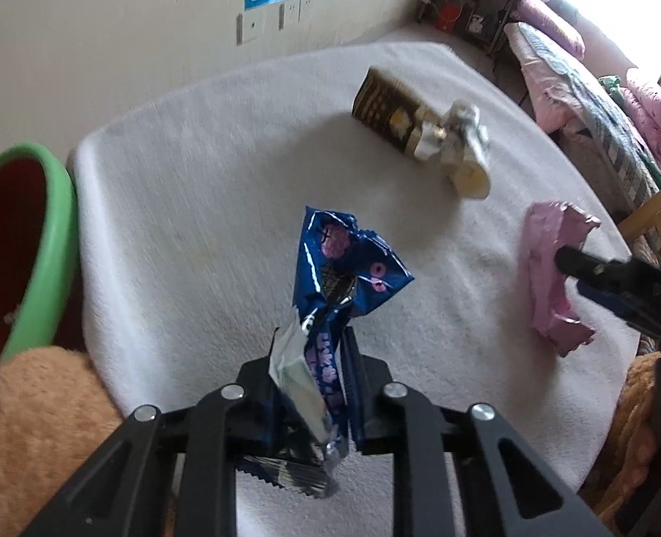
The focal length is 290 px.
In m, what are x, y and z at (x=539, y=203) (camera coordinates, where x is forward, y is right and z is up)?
(0.217, 0.197, 0.059)

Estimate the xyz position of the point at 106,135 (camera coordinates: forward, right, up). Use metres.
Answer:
(0.188, -0.205, 0.123)

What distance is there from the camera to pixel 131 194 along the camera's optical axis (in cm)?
17.0

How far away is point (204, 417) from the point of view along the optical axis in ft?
0.208

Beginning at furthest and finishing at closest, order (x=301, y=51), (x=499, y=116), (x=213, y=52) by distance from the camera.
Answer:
(x=301, y=51)
(x=213, y=52)
(x=499, y=116)

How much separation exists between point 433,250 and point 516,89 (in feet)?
6.067

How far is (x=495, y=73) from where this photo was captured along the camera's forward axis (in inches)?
52.99

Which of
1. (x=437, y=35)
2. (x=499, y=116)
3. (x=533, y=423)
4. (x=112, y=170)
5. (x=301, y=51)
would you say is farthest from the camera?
(x=437, y=35)

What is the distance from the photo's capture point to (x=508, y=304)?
18.3cm

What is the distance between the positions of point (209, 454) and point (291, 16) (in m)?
0.974

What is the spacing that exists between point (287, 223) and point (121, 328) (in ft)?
0.378

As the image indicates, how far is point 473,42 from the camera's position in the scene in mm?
1617

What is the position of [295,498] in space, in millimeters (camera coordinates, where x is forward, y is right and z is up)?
(117, -17, -122)

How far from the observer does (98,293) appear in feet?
0.370

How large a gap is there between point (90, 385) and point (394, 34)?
2060 millimetres

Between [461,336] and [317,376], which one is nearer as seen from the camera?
[317,376]

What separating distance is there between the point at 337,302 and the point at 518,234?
195 millimetres

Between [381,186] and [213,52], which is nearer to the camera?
[381,186]

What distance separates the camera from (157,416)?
6.2 cm

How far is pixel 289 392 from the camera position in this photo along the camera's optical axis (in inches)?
3.13

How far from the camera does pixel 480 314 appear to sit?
0.576ft

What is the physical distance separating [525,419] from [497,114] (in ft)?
1.144
